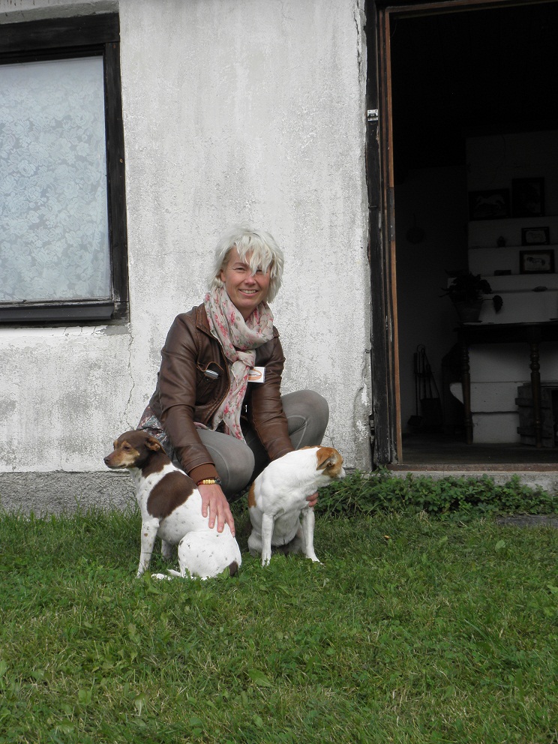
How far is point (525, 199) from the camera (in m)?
6.140
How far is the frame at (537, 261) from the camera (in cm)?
610.0
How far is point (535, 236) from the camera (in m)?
6.120
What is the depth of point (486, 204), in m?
6.140
